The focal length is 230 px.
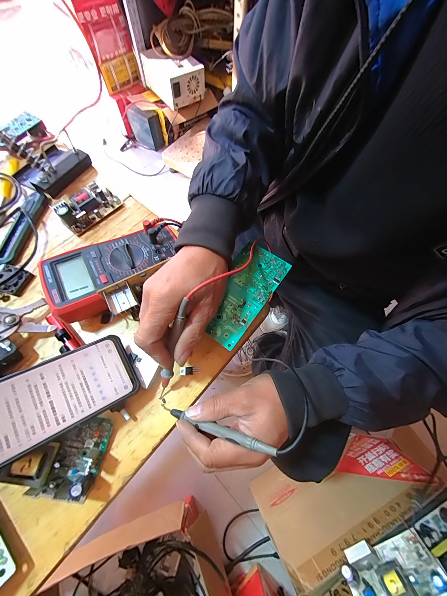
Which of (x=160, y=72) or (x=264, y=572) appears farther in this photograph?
(x=160, y=72)

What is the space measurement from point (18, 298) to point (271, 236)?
438 mm

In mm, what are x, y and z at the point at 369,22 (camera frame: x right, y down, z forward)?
(97, -184, 152)

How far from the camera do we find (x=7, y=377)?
8.93 inches

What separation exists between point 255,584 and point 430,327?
2.494 feet

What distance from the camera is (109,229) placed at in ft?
1.277

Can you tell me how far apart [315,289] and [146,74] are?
57.60 inches

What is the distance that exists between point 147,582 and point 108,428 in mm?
607

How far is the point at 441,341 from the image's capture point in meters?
0.254

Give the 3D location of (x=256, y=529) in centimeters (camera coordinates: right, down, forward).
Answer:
(9.5, 66.1, 64.9)

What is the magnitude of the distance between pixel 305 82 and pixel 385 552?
2.010 ft

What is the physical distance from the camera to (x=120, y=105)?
3.925 ft

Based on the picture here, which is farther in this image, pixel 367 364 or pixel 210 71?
pixel 210 71

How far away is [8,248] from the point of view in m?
0.353

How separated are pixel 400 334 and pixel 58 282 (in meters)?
0.438

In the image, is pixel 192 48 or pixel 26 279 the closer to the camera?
pixel 26 279

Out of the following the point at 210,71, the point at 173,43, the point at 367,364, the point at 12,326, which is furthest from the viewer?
the point at 210,71

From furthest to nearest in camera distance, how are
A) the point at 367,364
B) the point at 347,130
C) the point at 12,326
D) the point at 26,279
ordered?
the point at 26,279 > the point at 12,326 > the point at 367,364 > the point at 347,130

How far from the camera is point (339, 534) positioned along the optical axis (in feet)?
1.241

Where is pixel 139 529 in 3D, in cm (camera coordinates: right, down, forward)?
(-19.3, 53.0, 52.1)

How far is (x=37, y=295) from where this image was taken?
0.336m

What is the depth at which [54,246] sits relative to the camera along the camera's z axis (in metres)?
0.372

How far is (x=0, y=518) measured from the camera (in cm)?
23.0
